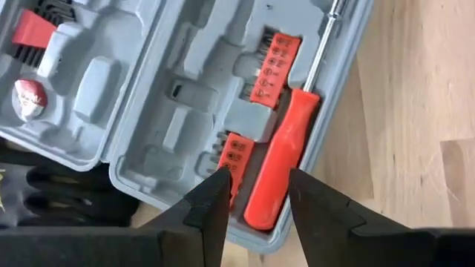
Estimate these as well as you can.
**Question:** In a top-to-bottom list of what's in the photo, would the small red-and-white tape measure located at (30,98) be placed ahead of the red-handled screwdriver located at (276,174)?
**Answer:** yes

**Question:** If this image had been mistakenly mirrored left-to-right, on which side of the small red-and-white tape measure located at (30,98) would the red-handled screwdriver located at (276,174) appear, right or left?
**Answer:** left

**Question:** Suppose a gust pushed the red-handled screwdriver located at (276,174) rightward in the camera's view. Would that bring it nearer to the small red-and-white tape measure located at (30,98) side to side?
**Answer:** no

